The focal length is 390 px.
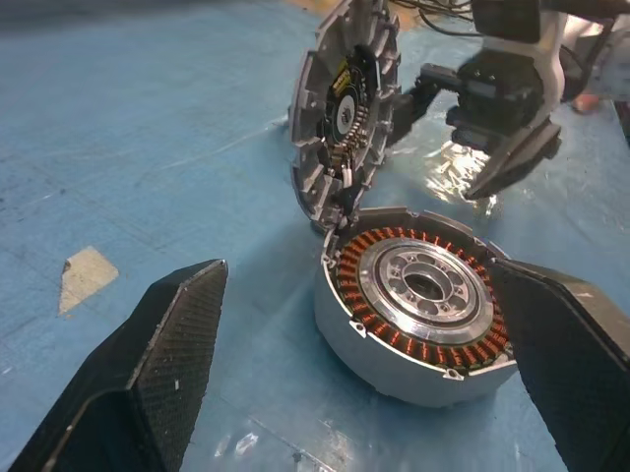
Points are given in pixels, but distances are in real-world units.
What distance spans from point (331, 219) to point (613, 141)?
1.543 feet

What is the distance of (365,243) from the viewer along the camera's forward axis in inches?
7.27

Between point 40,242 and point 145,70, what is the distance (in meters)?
0.229

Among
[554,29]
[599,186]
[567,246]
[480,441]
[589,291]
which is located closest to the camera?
[589,291]

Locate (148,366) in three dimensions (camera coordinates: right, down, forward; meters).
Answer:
(-0.027, 0.021, 0.062)

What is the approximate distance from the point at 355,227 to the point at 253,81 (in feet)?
0.830

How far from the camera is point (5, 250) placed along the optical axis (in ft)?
0.565

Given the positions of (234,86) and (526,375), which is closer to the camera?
(526,375)

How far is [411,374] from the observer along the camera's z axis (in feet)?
0.436

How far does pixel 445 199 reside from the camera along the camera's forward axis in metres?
0.286

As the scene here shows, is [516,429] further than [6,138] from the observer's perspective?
No

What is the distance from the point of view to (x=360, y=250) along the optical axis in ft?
0.588

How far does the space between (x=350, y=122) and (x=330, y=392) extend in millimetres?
114

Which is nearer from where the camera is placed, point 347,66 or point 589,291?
point 589,291

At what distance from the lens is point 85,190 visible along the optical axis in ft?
0.694

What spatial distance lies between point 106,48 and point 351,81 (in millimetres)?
325

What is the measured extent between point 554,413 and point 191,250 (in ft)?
0.540

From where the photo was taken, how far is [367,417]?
0.487 ft

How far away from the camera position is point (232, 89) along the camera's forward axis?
353mm

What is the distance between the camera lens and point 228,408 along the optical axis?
0.462ft

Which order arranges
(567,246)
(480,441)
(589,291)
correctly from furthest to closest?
(567,246), (480,441), (589,291)

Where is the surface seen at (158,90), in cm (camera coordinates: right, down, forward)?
(-13.1, -12.3, 32.0)

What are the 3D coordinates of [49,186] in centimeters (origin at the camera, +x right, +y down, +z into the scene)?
(-14.5, -2.8, 20.9)
